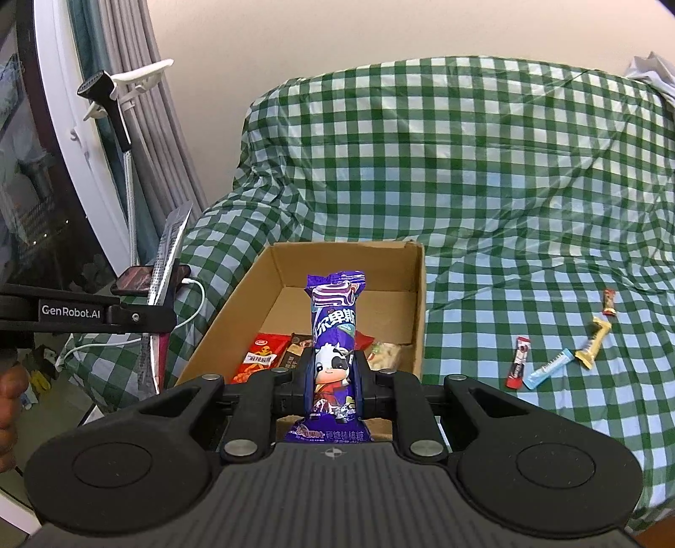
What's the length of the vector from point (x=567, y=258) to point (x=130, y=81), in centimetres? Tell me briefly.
Straight-line distance, point (x=567, y=258) to point (x=130, y=81): 113.1 centimetres.
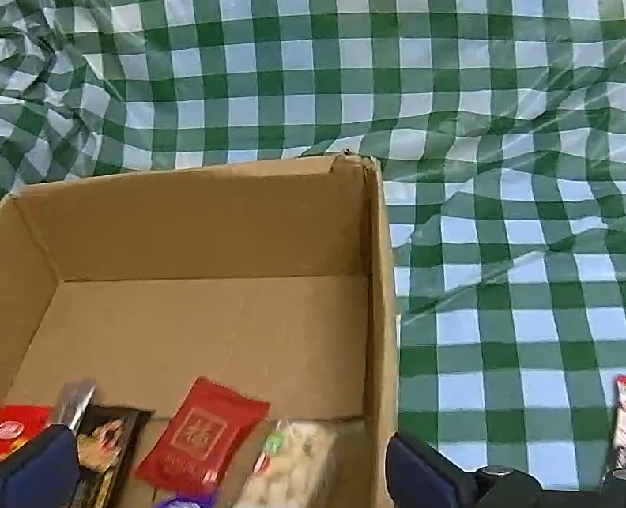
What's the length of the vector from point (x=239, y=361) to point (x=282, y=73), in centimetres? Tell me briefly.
Straight-line distance, point (x=239, y=361) to point (x=282, y=73): 32.8 centimetres.
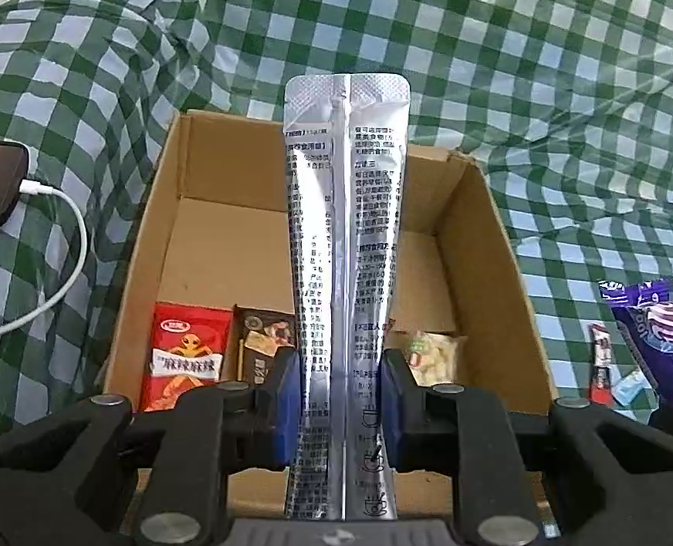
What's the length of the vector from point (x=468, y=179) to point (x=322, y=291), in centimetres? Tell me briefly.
Straight-line distance, point (x=468, y=179) to point (x=322, y=291): 41.1 centimetres.
